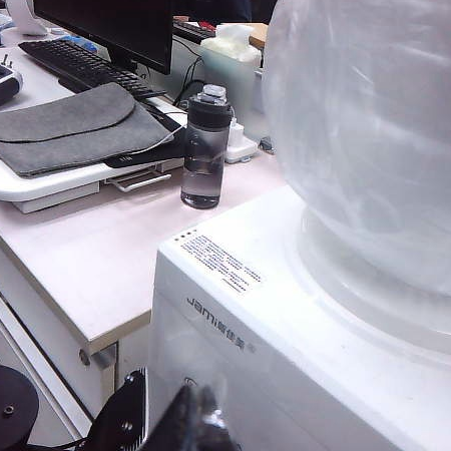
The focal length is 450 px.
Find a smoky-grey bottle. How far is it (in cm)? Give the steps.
Position in the image: (209, 109)
Opposite edges: (200, 208), (213, 85)
Size in the image = √((213 - 200)² + (208 - 85)²) = 124 px
True size ≈ 20.8 cm
Distance from the camera = focal length · true size / size in the image = 450 · 20.8 / 124 = 75.5 cm
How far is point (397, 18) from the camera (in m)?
0.204
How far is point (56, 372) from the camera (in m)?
0.702
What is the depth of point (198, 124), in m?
0.719
